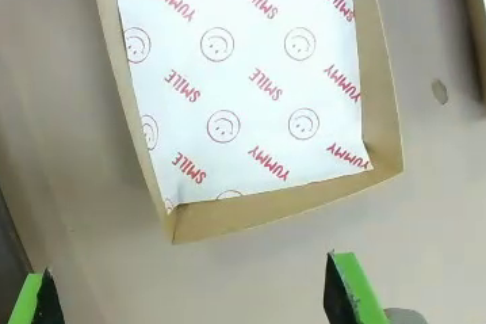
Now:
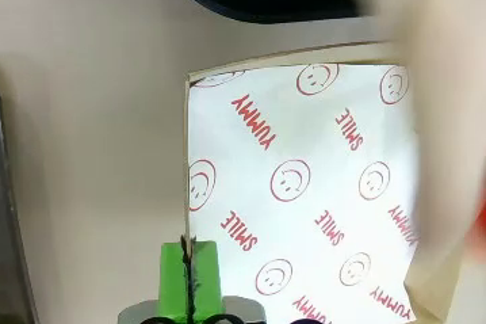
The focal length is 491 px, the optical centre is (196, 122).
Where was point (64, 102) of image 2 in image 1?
[44, 20]
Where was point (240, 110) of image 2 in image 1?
moved
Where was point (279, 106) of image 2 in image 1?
moved
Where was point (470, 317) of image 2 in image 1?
out of view
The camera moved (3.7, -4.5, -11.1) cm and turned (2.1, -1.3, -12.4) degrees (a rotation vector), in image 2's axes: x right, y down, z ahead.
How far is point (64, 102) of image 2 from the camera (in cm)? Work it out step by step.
Same point in image 1: (44, 20)
Lens distortion: too large to triangulate
Estimated depth ≈ 36.1 cm
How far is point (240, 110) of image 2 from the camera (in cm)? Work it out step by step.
Same point in image 1: it moved, so can't triangulate
Estimated depth ≈ 16.4 cm
